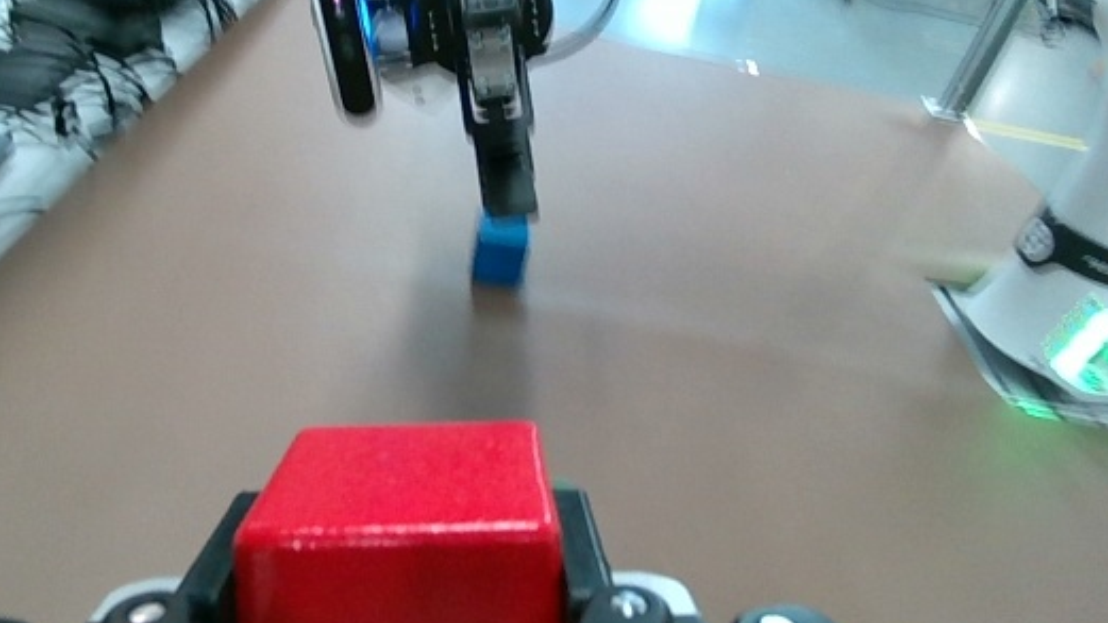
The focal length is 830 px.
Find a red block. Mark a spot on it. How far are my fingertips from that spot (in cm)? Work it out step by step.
Where the fingertips would meet: pixel (412, 534), depth ≈ 16.4 cm
Red block: pixel (398, 547), depth ≈ 12.3 cm
Forward = object depth − fingertip depth = 12.3 − 16.4 = -4.1 cm
Right of the fingertips ≈ 0.0 cm
Down from the fingertips ≈ -1.3 cm
Straight-line distance = √(forward² + right² + down²) = √((-4.1)² + 0.0² + (-1.3)²) = 4.3 cm
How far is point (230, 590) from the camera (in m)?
0.130
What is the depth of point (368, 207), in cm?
88.7
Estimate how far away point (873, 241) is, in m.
1.021
